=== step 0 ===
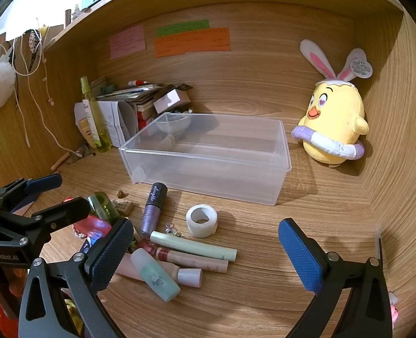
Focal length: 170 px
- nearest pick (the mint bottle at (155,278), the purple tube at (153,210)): mint bottle
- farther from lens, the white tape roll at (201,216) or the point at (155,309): white tape roll at (201,216)
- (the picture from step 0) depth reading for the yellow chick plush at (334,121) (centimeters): 23.2
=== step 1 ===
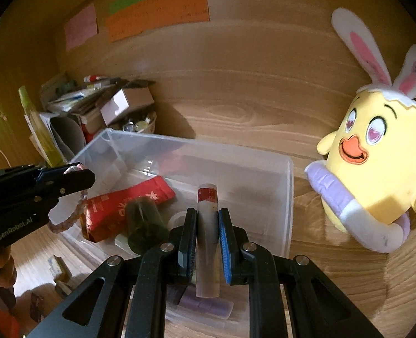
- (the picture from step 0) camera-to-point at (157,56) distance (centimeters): 39.4
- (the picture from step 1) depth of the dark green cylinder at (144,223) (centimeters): 13.9
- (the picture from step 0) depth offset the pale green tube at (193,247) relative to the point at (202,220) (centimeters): -5.0
